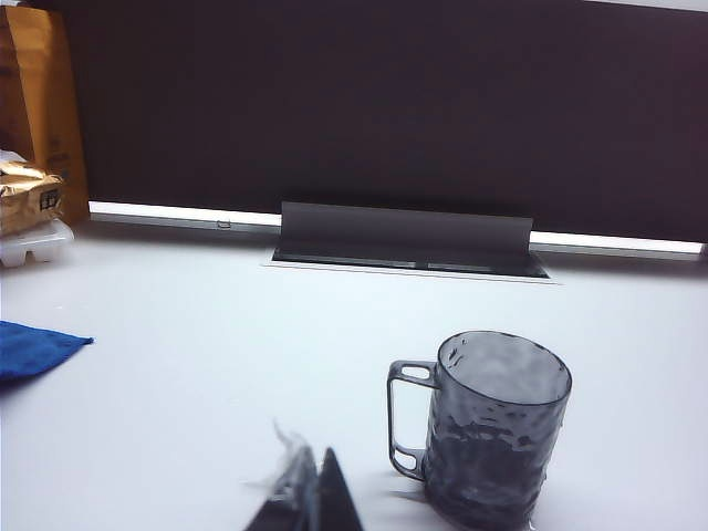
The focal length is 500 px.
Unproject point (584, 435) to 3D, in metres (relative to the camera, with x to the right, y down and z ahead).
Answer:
(0.170, 0.130, 0.389)

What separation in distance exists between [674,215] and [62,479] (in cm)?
83.3

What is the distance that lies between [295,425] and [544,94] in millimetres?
562

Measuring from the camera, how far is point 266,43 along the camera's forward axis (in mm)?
666

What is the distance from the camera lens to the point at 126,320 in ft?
1.62

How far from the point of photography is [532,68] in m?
0.68

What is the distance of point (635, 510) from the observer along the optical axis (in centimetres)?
32.4

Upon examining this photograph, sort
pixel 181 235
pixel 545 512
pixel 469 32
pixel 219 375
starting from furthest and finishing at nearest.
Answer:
pixel 181 235
pixel 469 32
pixel 219 375
pixel 545 512

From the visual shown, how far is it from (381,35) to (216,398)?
1.655 feet

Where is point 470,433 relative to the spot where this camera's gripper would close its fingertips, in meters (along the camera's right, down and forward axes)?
(0.068, 0.054, 0.182)

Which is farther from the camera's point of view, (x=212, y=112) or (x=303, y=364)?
(x=212, y=112)

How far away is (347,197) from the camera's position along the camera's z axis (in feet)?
2.48

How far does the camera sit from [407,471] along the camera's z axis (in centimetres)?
33.3

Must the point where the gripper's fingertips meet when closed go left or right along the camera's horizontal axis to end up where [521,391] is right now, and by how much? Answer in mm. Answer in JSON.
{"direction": "right", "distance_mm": 114}

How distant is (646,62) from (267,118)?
51.9 cm

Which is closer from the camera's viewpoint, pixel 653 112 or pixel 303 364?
pixel 303 364

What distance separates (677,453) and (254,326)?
0.37m

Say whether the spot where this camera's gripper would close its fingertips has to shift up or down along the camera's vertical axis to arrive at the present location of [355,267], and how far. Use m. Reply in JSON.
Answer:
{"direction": "up", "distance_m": 0.037}

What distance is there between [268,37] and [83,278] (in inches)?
14.95

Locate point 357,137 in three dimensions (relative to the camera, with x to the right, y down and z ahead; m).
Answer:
(-0.008, -0.184, 0.717)

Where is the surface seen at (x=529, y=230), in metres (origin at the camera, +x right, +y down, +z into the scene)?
(0.245, -0.053, 0.743)

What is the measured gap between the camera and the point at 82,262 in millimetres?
613

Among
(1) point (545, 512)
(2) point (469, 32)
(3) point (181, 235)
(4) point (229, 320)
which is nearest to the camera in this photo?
(1) point (545, 512)

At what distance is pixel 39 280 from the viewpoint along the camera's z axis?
560 mm

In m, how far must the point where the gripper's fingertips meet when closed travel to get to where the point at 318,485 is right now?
0.25

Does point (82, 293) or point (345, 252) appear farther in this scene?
point (345, 252)

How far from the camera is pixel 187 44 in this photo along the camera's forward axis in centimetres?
66.6
